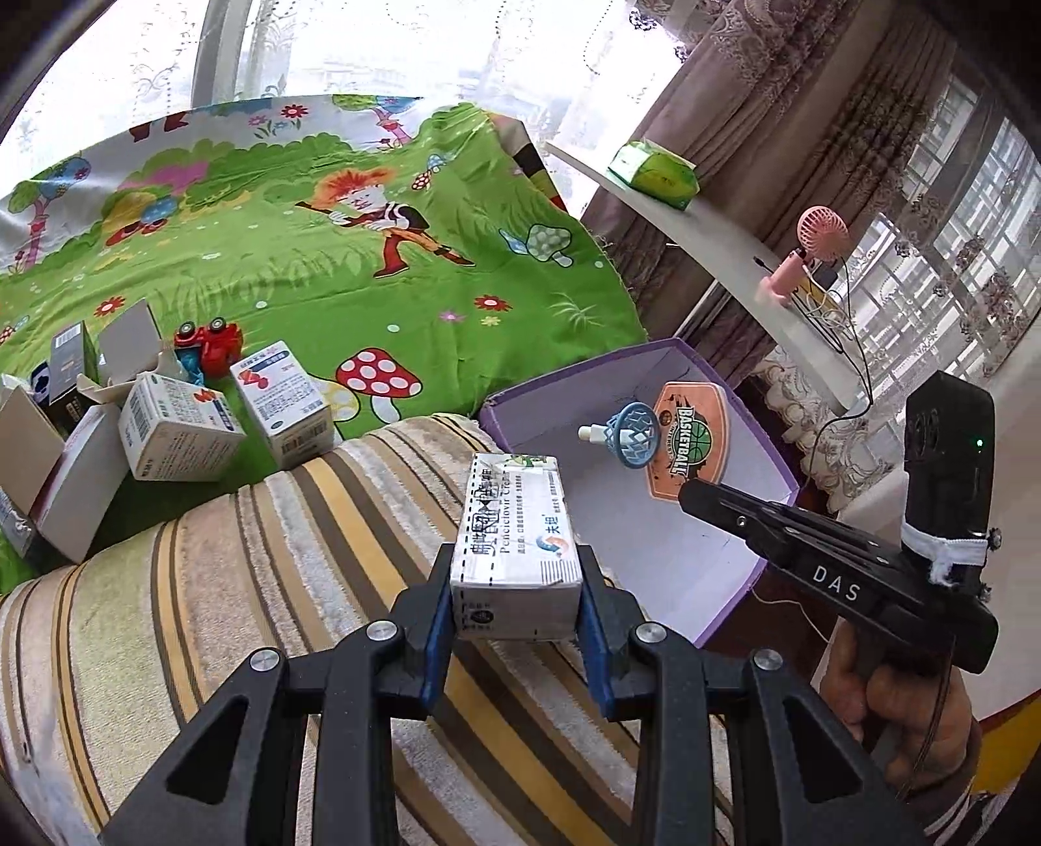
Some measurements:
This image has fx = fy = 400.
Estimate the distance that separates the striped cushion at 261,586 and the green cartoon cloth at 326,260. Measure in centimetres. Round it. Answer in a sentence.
The green cartoon cloth at 326,260 lies at a distance from the striped cushion at 261,586 of about 34cm.

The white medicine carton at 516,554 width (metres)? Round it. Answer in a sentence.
The white medicine carton at 516,554 is approximately 0.03m in width.

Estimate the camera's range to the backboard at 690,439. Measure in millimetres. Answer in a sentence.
Looking through the camera, the backboard at 690,439 is about 192mm away.

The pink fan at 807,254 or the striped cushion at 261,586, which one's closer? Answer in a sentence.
Out of the striped cushion at 261,586 and the pink fan at 807,254, closest to the camera is the striped cushion.

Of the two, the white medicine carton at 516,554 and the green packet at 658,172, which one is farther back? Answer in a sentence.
Between the white medicine carton at 516,554 and the green packet at 658,172, the one lying at greater depth is the green packet.

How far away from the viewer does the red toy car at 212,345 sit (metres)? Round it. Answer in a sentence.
The red toy car at 212,345 lies at roughly 0.21m from the camera.

